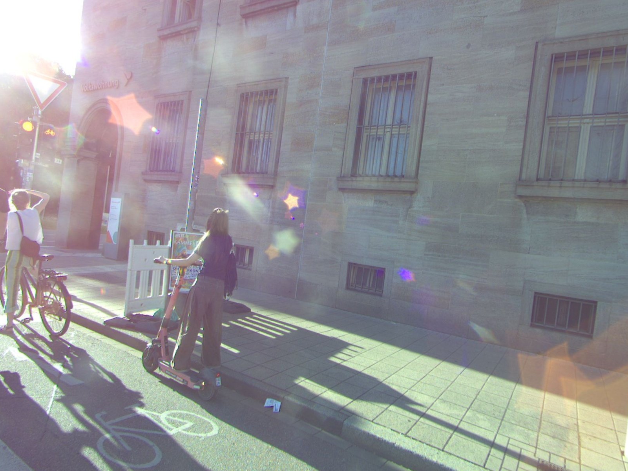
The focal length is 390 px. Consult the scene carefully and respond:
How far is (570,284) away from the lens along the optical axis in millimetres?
5613

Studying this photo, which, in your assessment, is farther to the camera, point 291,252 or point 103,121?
point 103,121

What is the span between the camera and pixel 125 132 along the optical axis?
12.5 metres

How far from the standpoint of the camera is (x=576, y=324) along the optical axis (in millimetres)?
5670

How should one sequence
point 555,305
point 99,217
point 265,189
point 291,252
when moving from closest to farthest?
point 555,305 < point 291,252 < point 265,189 < point 99,217

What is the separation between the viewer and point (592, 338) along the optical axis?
554 cm

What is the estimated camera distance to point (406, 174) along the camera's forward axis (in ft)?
23.5

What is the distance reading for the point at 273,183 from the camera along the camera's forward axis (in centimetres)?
889

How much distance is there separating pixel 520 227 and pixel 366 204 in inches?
109

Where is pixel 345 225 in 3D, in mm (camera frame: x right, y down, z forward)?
(643, -182, 7852)

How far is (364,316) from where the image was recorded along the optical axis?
24.1 ft

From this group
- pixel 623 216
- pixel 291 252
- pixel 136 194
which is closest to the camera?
pixel 623 216

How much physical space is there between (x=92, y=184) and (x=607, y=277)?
50.7ft

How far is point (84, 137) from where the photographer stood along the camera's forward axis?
46.3 feet

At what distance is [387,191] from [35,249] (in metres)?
5.46

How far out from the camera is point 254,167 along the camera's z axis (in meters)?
9.79

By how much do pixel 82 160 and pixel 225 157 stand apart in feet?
24.0

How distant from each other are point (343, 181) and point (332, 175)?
384 millimetres

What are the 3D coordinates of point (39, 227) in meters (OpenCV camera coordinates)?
(-3.40, -0.10, 4.96)

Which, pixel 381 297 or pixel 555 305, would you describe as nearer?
pixel 555 305

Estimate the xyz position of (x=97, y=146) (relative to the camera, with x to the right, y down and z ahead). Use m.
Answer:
(-7.84, -3.10, 14.51)

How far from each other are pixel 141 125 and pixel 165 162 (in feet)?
4.86

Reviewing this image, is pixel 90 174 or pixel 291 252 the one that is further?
pixel 90 174
